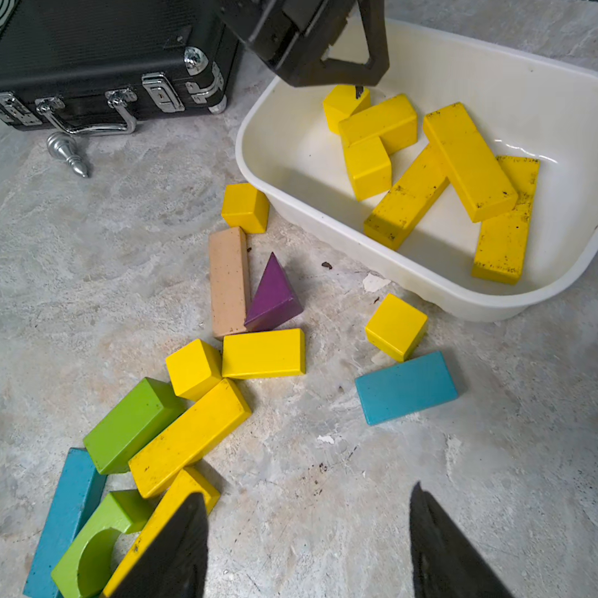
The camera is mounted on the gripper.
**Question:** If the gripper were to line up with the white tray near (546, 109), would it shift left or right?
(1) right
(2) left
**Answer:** (1) right

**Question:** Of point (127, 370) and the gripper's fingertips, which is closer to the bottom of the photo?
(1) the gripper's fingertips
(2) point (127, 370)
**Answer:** (1) the gripper's fingertips

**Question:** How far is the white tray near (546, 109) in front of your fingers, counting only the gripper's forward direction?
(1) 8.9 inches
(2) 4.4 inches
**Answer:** (1) 8.9 inches

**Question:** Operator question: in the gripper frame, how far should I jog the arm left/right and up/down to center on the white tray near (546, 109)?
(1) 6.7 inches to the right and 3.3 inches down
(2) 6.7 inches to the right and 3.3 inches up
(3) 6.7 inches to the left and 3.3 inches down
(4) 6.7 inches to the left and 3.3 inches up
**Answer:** (2) 6.7 inches to the right and 3.3 inches up

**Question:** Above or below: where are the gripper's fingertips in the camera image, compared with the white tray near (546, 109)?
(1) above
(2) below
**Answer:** (2) below

